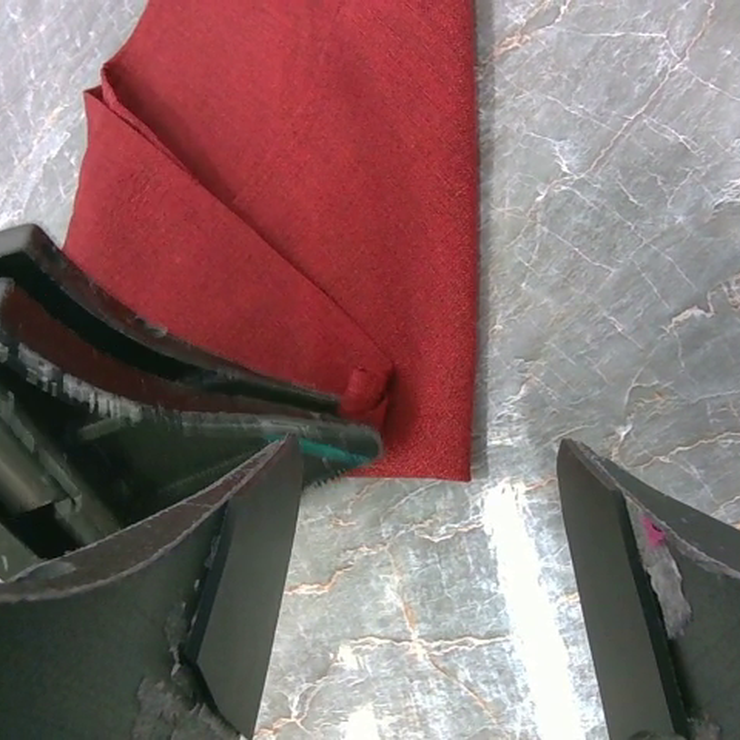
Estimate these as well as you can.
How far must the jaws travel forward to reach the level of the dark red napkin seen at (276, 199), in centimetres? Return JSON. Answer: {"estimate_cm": 15.9}
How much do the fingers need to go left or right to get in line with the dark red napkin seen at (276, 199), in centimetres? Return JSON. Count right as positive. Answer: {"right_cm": -7.0}
